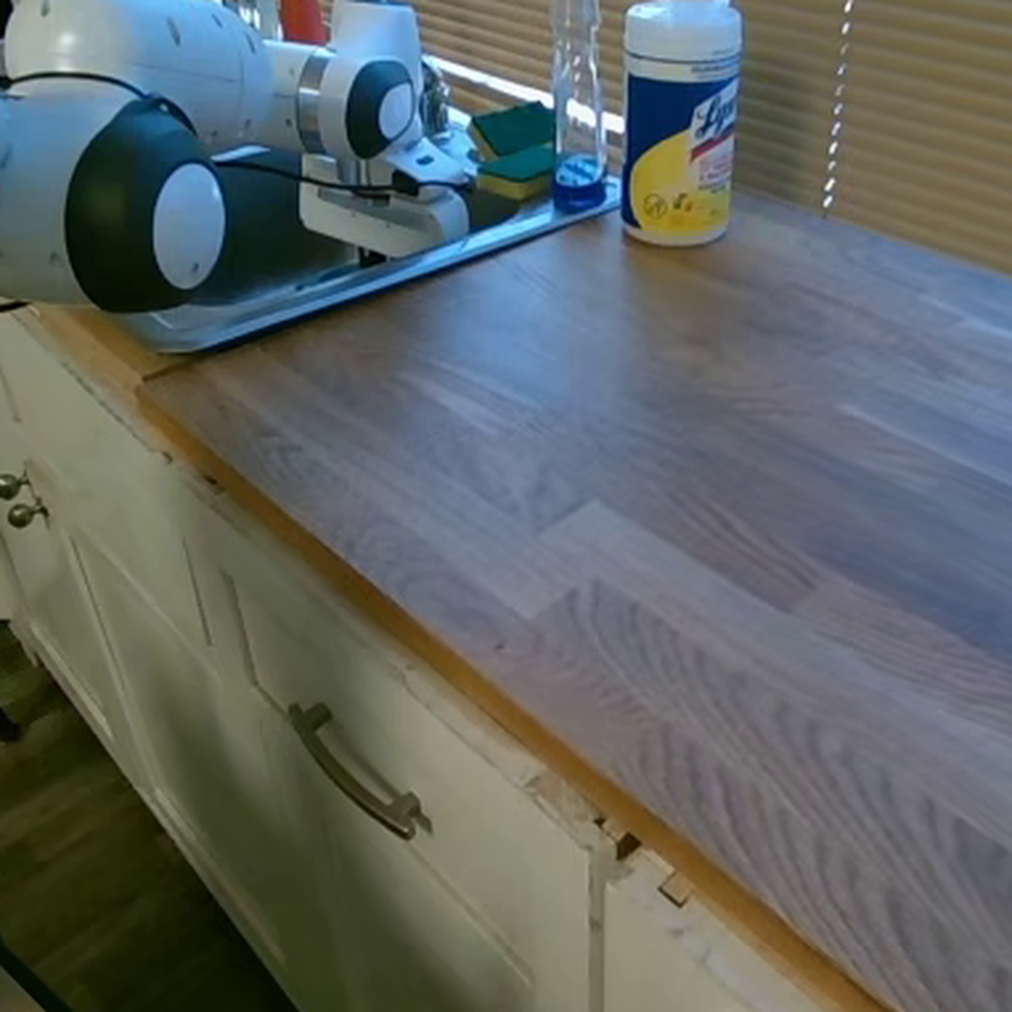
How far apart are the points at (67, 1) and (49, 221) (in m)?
0.140
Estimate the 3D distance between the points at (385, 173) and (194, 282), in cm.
45.0
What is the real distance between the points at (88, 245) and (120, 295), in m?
0.032
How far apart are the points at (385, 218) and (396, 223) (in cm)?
1.4
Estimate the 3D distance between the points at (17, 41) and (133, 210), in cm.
14.7
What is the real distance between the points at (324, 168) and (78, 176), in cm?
56.7
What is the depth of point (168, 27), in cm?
60.3
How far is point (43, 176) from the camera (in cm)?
51.5
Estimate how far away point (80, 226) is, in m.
0.514
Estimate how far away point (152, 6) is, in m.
0.598
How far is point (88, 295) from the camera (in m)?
0.539
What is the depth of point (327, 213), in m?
1.090
